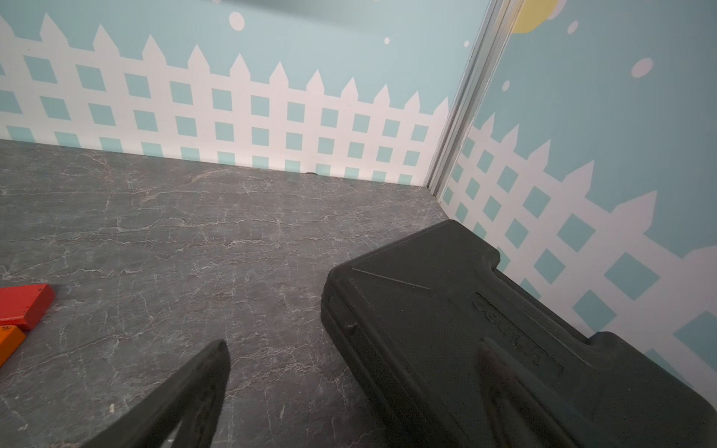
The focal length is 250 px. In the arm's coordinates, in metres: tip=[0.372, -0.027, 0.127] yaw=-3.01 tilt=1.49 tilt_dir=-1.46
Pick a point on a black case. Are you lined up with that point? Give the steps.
Black case: pixel (485, 310)
Going straight down, the gripper lands: below the picture
Offset right in the picture ≈ 0.119 m
Offset up in the picture ≈ 0.083 m
Picture right, in the arm's axes = (cos(yaw), sin(yaw)) = (cos(-3.01), sin(-3.01)) = (-0.991, -0.131)
Picture up, in the arm's axes = (-sin(yaw), cos(yaw)) = (0.131, -0.991)
Move = offset right × picture right + offset up × picture up = 0.119 × (-0.991, -0.131) + 0.083 × (0.131, -0.991) = (-0.107, -0.098) m
New position = tip + move = (0.372, -0.027) + (-0.107, -0.098) = (0.265, -0.125) m
Length of the move = √((-0.107)² + (-0.098)²) = 0.145 m
Lined up (within 0.02 m)? 0.145 ≥ 0.02, so no
